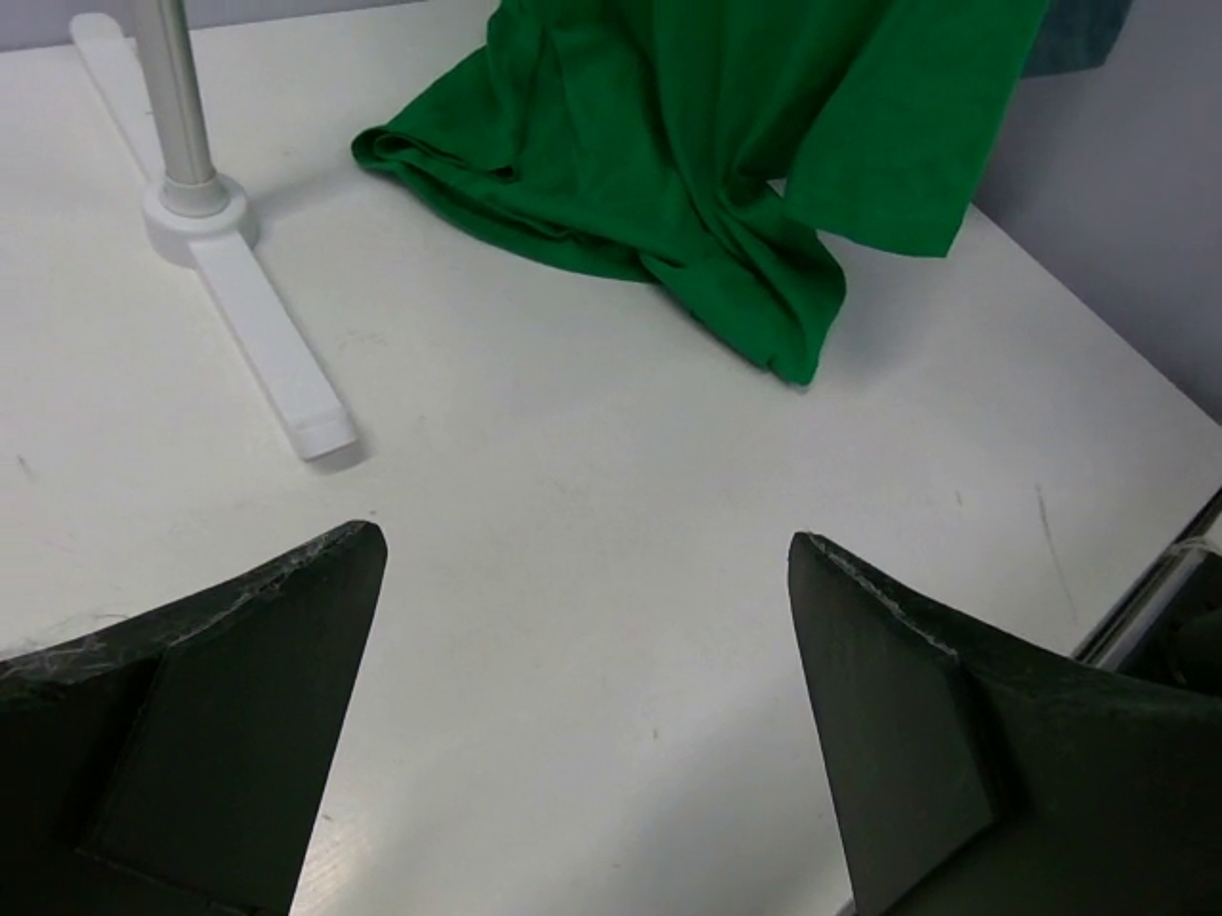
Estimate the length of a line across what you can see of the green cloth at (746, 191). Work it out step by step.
Actual size: about 34.1 cm
Edges: (415, 191), (972, 191)
Apparent size = 972 - 415 = 557 px
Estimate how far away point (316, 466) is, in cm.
38.6
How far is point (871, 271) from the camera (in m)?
0.587
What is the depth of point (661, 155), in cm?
55.4
